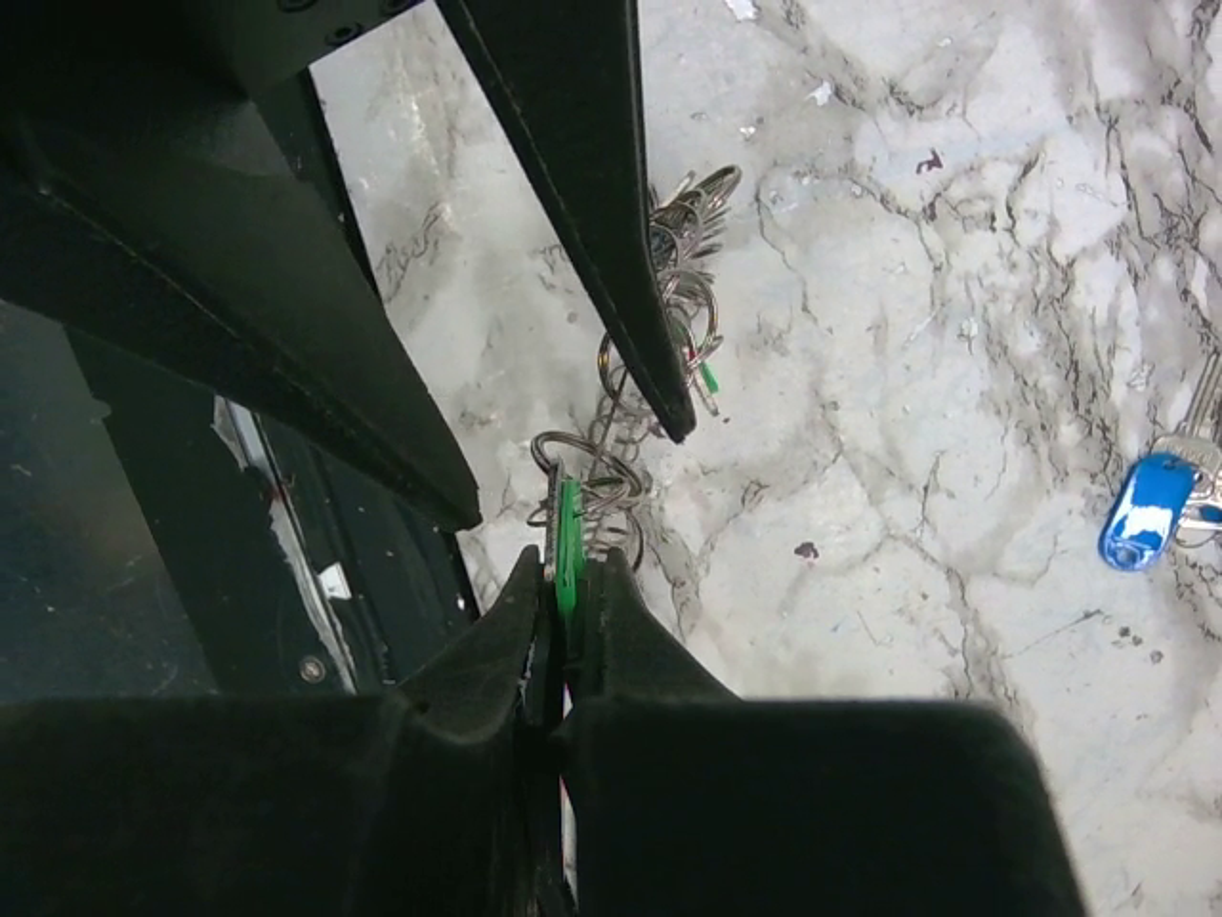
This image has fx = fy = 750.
**Confirm or deny: the small blue key located at (1148, 511) is wider than 5 centimeters. Answer yes or no.**
no

**What is the length of the small blue key located at (1148, 511) at its widest or tallest, whichever is longer?**
4.9 centimeters

